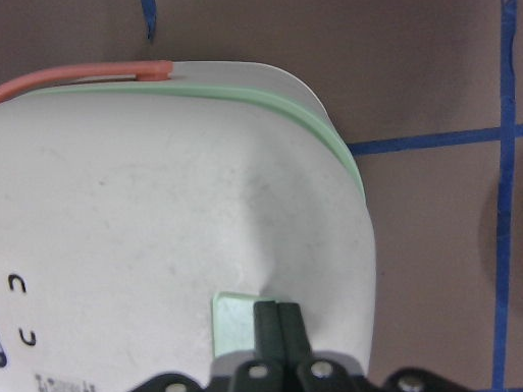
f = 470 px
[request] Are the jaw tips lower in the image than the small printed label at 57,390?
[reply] No
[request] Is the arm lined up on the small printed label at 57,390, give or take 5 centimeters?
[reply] No
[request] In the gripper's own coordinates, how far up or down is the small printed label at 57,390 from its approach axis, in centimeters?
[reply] 4.6 centimeters down
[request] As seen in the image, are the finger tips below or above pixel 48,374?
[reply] Above
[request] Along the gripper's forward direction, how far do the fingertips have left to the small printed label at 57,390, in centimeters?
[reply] 4.2 centimeters
